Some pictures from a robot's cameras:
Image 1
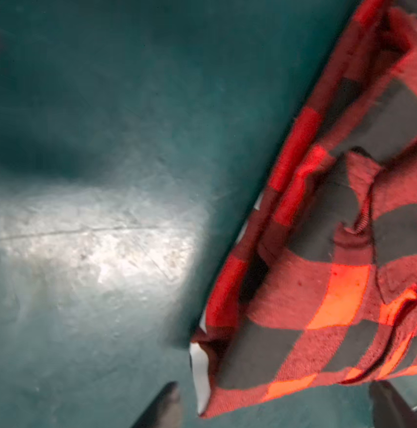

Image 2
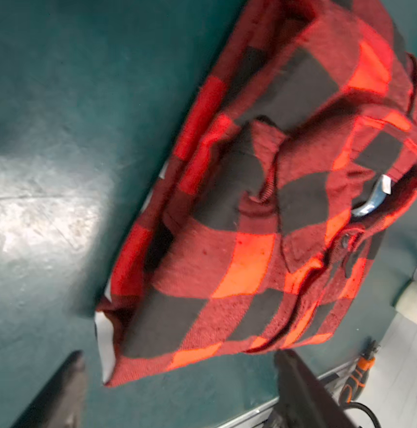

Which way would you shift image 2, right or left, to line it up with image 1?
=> right
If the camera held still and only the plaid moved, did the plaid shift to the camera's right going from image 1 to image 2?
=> no
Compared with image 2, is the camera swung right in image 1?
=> no
